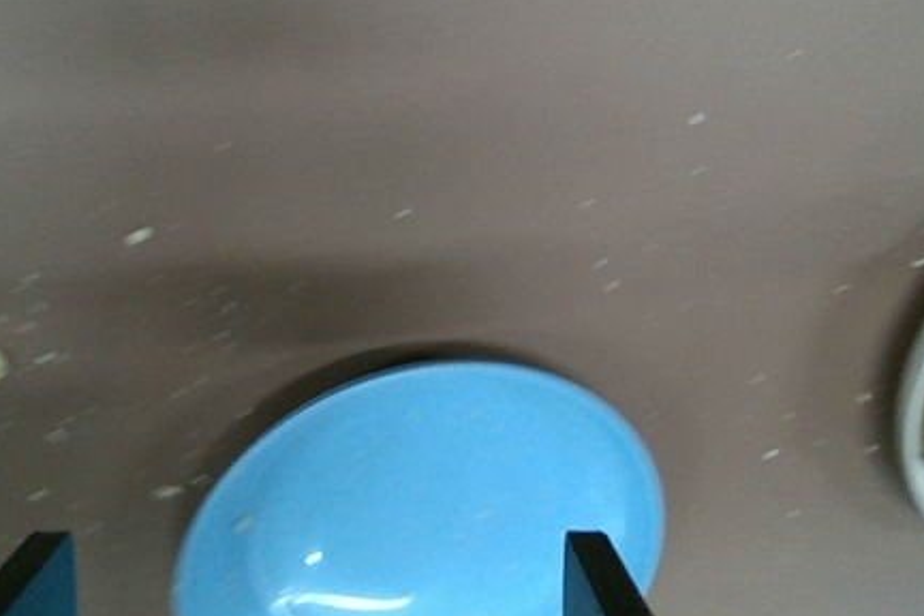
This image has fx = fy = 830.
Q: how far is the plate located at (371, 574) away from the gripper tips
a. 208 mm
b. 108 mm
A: a
